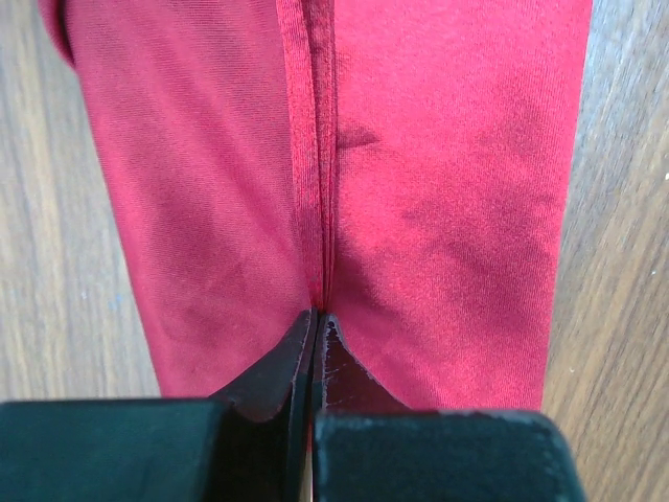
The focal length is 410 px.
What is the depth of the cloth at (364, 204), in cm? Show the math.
Real span ≈ 15.4 cm
Opposite edges: (112, 204), (563, 204)
Span in pixels = 563 - 112 = 451 px
Distance = focal length × real span / span in pixels = 410 × 15.4 / 451 = 14.0 cm
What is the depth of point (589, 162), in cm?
13.5
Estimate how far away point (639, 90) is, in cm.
12.7
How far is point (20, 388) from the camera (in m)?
0.185
